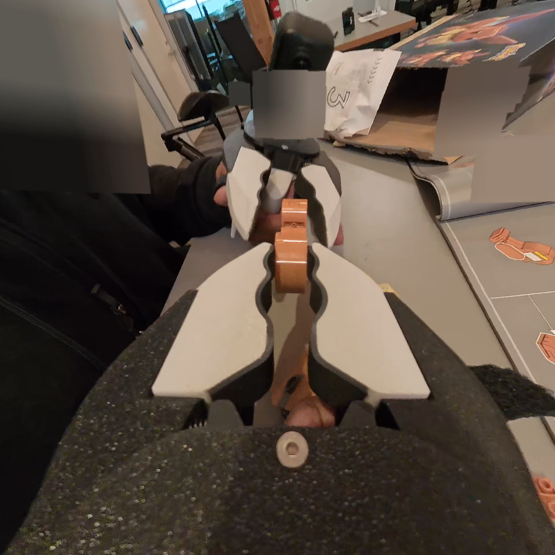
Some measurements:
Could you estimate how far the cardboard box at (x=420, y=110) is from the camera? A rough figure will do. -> 421 millimeters
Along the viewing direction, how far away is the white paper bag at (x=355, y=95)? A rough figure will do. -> 400 millimeters
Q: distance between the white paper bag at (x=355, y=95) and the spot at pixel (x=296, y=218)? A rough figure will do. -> 378 millimeters
